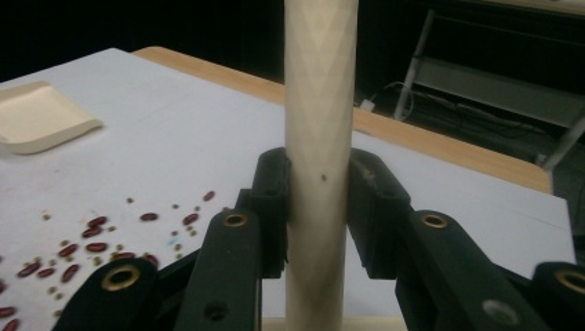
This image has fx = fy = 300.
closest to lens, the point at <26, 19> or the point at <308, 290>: The point at <308, 290>.
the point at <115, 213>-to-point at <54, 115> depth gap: 12.5 cm.
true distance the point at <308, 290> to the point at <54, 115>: 48.3 cm.
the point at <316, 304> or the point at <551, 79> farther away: The point at <551, 79>.
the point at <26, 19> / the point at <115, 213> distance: 109.0 cm.
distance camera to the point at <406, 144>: 43.8 cm.
